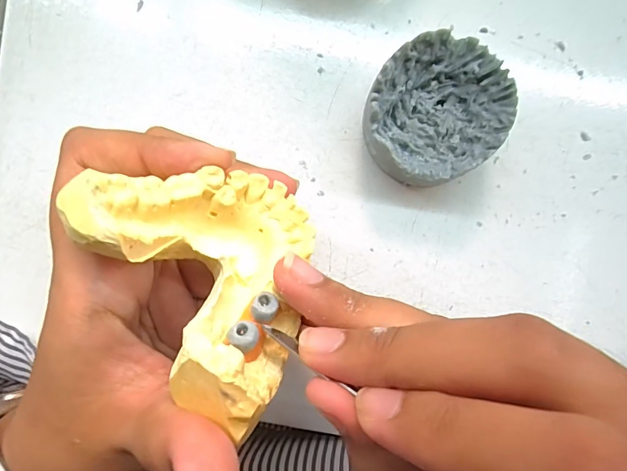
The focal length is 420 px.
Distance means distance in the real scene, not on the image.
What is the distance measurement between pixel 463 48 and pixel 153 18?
125 millimetres

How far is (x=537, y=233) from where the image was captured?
0.177 meters

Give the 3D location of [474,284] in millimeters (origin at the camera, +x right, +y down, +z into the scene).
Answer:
(68, 21, 178)

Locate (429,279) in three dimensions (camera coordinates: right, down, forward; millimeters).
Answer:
(49, 19, 179)

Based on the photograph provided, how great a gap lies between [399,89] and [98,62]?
125 mm

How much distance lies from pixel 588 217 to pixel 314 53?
13.3 centimetres

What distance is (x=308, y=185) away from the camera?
0.584ft

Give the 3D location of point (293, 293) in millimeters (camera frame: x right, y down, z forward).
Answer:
(-5, 14, 105)

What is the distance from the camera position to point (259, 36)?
176 mm

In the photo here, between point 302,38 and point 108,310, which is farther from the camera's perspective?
point 302,38

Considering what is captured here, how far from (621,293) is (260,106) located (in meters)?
0.171

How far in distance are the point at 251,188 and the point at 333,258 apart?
63mm

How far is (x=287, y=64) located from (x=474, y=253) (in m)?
0.112

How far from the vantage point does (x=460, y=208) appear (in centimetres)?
17.7

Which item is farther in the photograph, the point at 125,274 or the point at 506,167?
the point at 506,167

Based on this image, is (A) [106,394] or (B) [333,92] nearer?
(A) [106,394]

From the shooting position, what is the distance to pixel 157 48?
17.7 cm

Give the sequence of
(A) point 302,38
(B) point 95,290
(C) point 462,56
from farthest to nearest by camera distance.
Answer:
(A) point 302,38, (C) point 462,56, (B) point 95,290

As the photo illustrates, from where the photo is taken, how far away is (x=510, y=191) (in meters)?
0.176

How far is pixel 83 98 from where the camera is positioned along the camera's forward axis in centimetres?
17.9

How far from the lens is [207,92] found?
0.580 feet

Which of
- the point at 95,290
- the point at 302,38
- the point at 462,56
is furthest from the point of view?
the point at 302,38

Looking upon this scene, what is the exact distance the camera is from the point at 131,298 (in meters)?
0.123
